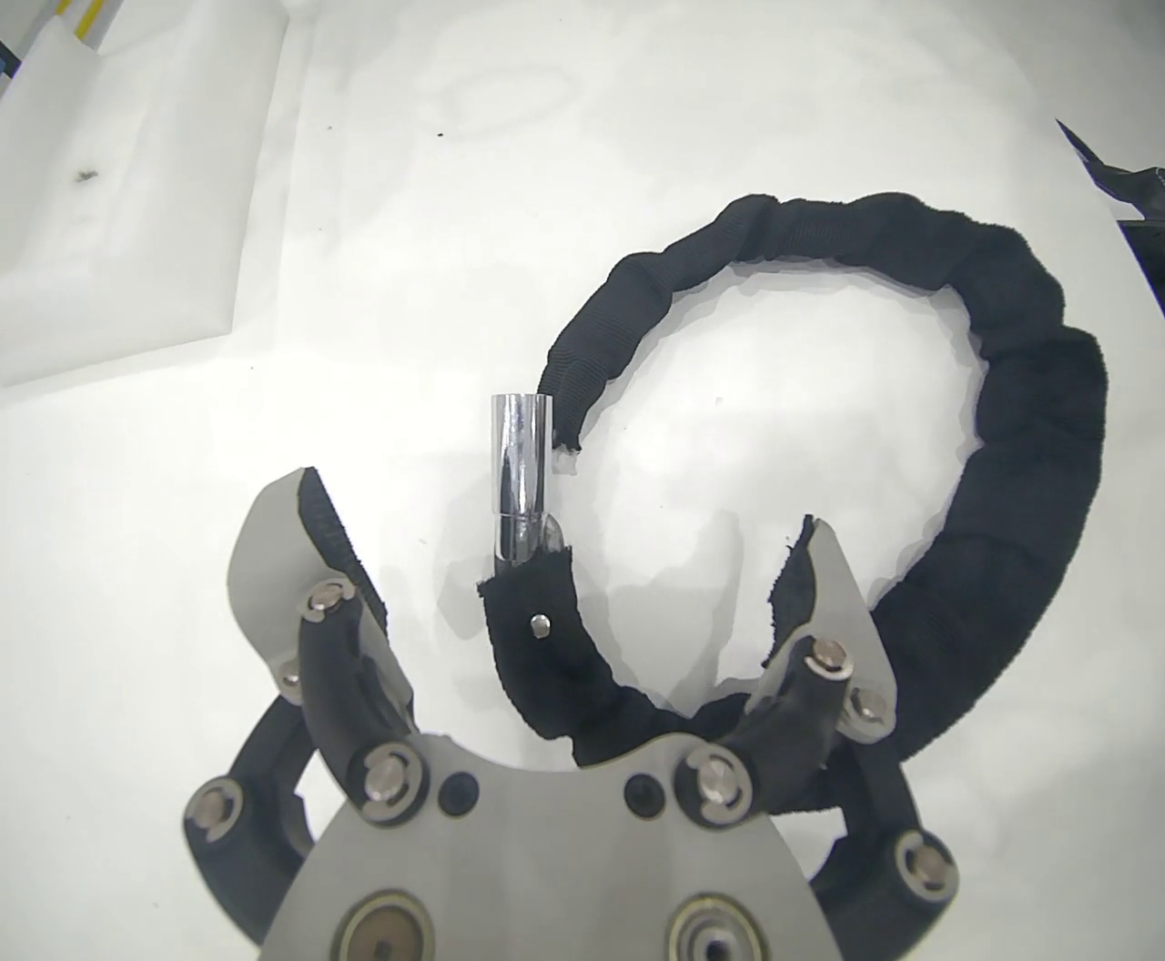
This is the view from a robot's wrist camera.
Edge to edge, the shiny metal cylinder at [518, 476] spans 0.016m.
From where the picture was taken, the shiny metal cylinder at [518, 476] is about 0.130m away.
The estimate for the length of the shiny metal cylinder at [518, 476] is 0.050m.
